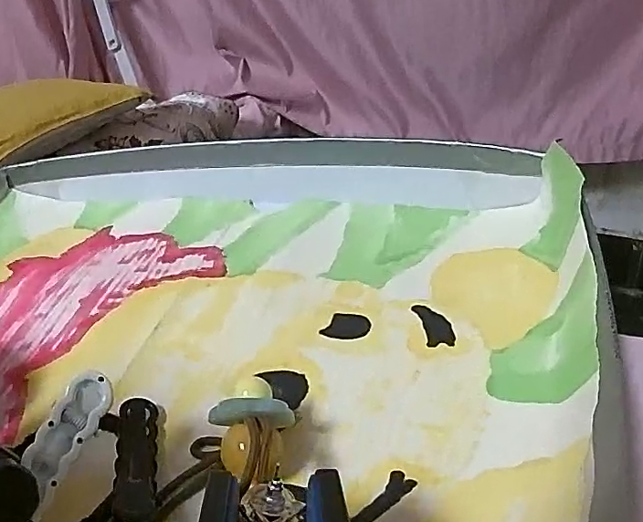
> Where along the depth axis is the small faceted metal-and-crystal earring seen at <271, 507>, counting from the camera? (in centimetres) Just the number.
11.9
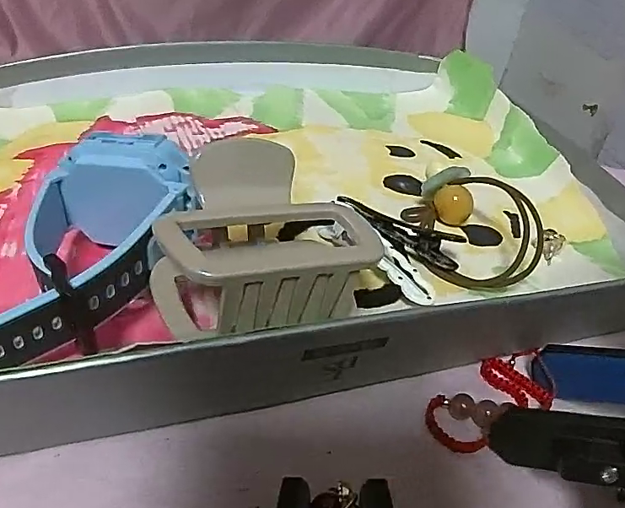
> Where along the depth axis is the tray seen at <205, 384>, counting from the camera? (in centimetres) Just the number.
12.1
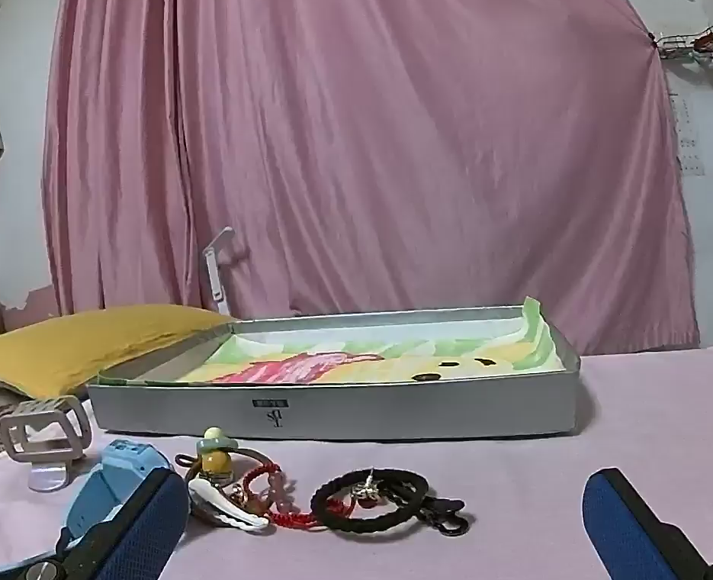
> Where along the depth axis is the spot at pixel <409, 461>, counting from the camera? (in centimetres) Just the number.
24.3
